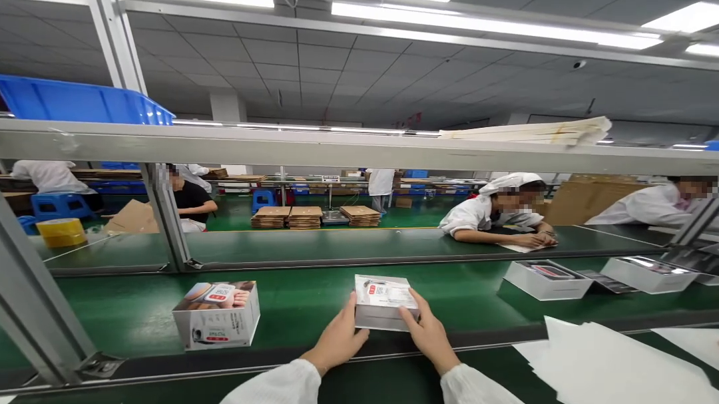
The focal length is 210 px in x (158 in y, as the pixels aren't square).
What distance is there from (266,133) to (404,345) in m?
0.575

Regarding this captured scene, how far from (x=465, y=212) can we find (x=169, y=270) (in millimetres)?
1318

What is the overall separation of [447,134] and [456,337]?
69.2 centimetres

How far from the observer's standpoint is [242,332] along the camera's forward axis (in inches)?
14.21

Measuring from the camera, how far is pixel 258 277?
625 millimetres

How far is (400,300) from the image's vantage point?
0.450 metres

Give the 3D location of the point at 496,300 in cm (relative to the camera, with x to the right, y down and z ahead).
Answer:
(44.9, 43.6, 73.3)

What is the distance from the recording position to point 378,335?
435mm

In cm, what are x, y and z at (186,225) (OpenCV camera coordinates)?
(-157.0, 28.8, 172.4)

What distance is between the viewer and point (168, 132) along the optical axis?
24.8 centimetres

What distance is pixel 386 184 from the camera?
3.453m

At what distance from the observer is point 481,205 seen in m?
1.219

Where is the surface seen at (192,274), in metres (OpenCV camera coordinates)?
(-0.556, 0.323, 0.625)

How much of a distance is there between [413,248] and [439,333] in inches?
36.23

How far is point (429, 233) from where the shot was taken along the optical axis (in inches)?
48.19

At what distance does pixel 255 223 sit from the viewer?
9.487 ft
